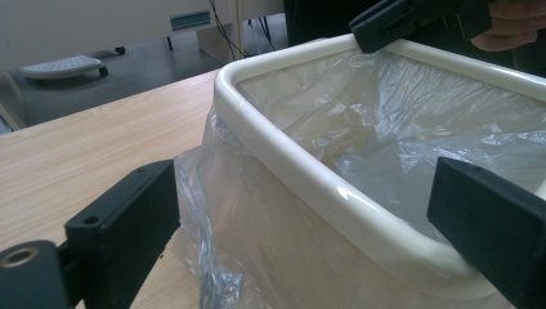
(1) Report the depth value at pixel (x=83, y=71). Give it in cm.
Solution: 163
(2) How far is pixel (x=182, y=44) to pixel (x=416, y=45) in cm?
Solution: 220
(3) Need depth of pixel (x=205, y=50) from the camera. Give it in cm.
Solution: 200
(4) what depth is pixel (x=170, y=49) at
Give it in cm.
Solution: 204
(5) At what distance from the camera does pixel (x=4, y=120) appear in cm?
Solution: 117
